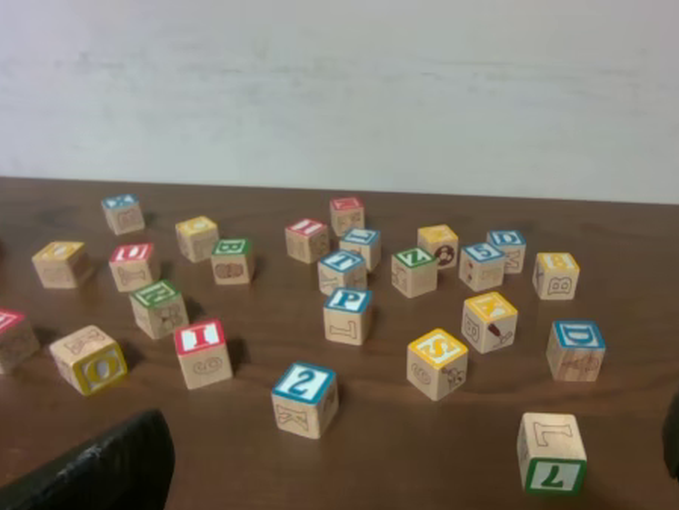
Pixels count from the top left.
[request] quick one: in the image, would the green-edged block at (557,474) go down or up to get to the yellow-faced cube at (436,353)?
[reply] up
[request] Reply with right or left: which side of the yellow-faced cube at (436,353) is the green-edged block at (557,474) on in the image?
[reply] right
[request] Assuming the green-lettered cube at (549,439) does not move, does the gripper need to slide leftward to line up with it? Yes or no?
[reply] No.
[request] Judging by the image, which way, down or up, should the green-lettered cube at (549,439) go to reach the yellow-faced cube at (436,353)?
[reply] up
